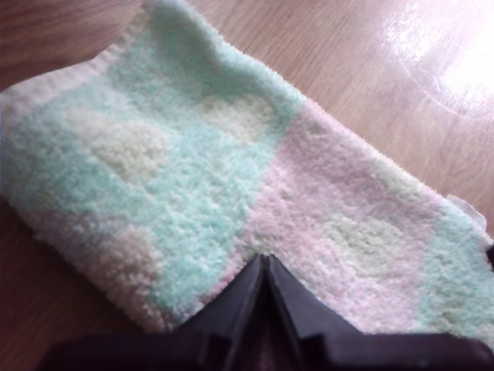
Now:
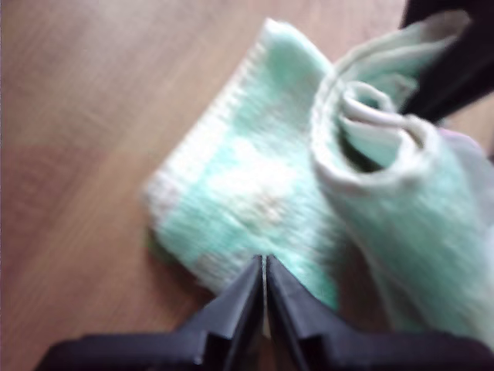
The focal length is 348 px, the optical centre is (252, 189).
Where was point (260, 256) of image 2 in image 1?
moved
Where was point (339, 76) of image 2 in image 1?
moved
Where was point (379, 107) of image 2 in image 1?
moved
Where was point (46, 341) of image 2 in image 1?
out of view
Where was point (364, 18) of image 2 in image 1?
[443, 137]
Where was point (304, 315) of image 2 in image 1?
on the gripper
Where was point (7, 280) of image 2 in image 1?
out of view
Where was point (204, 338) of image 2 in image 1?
on the gripper
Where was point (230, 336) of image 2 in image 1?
on the gripper
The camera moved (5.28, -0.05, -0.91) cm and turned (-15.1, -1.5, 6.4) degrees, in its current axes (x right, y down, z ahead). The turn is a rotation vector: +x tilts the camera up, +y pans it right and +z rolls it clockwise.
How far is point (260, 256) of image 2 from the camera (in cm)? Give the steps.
Match in image 1: it moved, so can't triangulate
Depth by eye ≈ 12.9 cm
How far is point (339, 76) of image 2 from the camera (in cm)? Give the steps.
Match in image 1: it moved, so can't triangulate
Depth by eye ≈ 12.7 cm
